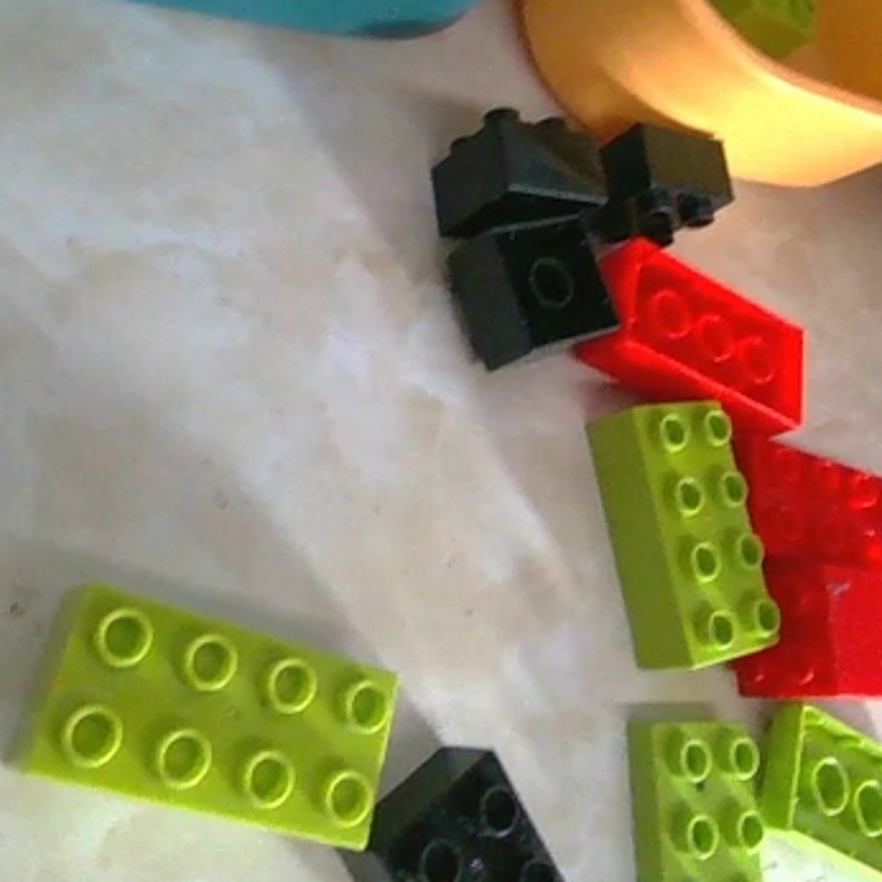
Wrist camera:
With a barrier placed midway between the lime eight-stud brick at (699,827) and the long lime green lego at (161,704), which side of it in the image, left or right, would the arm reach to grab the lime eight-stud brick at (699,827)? Right
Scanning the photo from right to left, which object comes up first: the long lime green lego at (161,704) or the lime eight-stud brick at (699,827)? The lime eight-stud brick
